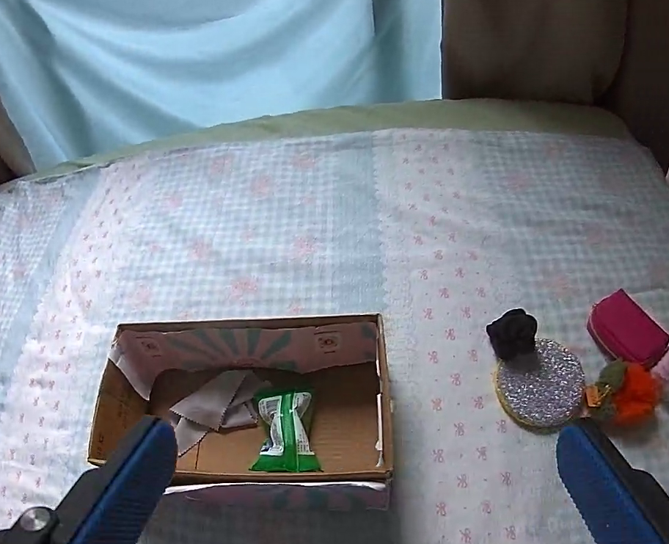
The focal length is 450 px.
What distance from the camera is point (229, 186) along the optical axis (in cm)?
77.0

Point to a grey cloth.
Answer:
(217,405)

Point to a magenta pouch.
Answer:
[628,337]

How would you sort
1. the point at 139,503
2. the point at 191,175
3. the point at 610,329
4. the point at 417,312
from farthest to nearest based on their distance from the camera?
the point at 191,175, the point at 417,312, the point at 610,329, the point at 139,503

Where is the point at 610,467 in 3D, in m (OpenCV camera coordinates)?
(0.061, 0.043, 0.079)

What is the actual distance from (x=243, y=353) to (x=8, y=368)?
46.1 centimetres

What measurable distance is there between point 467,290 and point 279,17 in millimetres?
774

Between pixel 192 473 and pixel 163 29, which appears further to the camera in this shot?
pixel 163 29

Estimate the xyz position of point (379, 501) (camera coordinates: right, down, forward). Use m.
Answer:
(0.040, 0.213, 0.380)

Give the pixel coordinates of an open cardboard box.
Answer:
(378,379)

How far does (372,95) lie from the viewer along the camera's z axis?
1.095 metres

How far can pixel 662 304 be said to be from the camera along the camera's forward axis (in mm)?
495

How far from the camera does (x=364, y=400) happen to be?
1.625ft

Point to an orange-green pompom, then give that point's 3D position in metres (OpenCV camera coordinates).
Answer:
(628, 390), at (0.312, 0.124, 0.394)

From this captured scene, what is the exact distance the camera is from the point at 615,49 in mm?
681

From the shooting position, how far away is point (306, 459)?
1.436ft

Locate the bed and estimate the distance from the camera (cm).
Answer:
(290, 233), 67.8 cm

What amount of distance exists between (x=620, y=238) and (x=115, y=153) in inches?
39.80

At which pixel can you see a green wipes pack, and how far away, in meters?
[284,431], 0.446 meters

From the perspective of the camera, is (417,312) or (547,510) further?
(417,312)

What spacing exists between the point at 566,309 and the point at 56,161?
56.58 inches

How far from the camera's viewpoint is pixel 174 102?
1101mm

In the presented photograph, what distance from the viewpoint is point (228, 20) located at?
0.925 m
